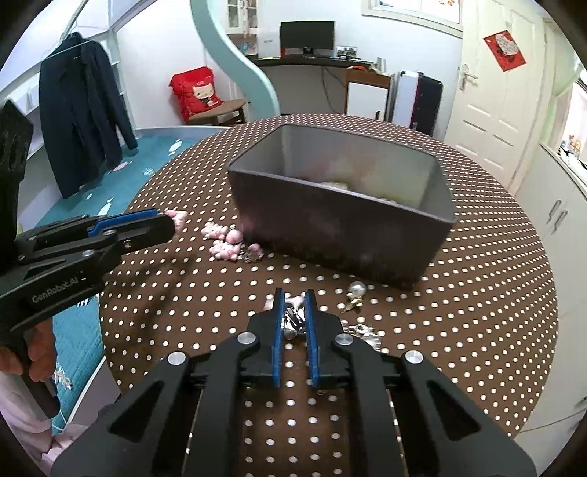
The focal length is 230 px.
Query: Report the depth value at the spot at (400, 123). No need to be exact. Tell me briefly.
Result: The camera depth at the spot at (400, 123) is 54 inches.
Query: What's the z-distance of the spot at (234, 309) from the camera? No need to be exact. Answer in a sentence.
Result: The range from the camera to the spot at (234, 309) is 6 inches.
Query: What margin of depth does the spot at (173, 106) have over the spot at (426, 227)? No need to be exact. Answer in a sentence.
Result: The camera's distance to the spot at (173, 106) is greater than its distance to the spot at (426, 227) by 51 inches.
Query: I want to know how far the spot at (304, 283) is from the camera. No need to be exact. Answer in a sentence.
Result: The range from the camera to the spot at (304, 283) is 6 inches.
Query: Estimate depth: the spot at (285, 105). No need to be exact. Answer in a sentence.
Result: From the lens, the spot at (285, 105) is about 85 inches away.
